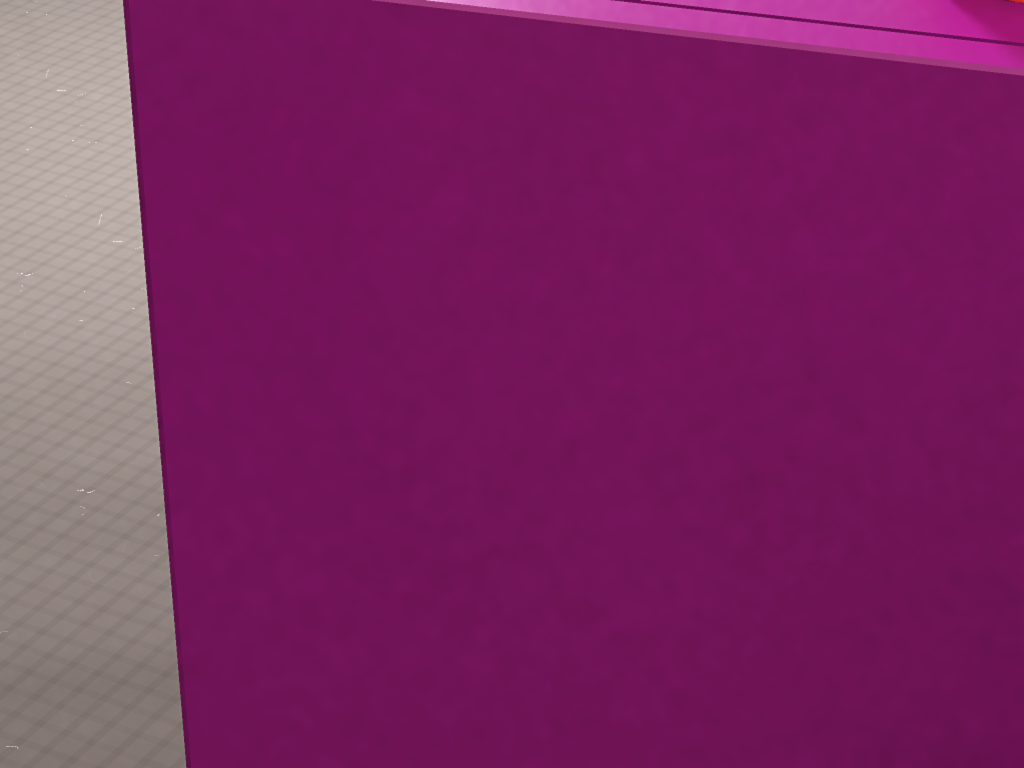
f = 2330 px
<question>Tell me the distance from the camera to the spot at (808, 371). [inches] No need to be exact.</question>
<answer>20 inches</answer>
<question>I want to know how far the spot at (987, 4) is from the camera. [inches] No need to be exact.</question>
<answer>19 inches</answer>
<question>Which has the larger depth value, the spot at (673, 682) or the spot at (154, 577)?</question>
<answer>the spot at (154, 577)</answer>
